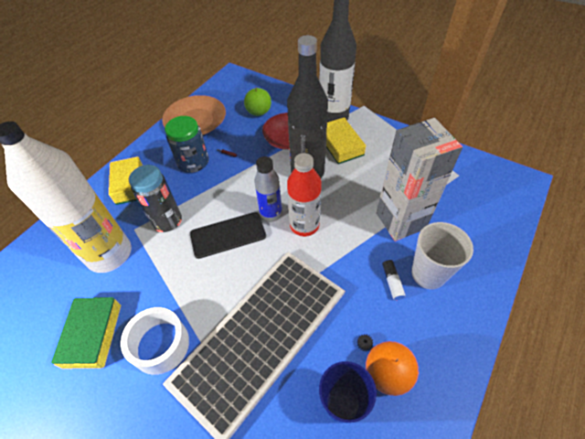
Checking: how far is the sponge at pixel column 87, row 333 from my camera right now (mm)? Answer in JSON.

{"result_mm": 616}

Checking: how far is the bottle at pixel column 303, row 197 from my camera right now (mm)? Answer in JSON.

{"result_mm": 648}

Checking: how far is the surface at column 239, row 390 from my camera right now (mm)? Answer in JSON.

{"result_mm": 573}

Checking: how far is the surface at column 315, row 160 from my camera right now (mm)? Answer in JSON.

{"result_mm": 776}

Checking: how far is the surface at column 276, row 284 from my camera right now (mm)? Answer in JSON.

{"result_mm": 672}

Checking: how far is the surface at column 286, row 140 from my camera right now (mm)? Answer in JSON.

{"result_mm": 904}

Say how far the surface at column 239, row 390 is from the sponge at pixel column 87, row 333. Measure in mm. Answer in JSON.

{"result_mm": 266}

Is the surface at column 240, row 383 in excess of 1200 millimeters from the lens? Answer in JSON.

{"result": false}

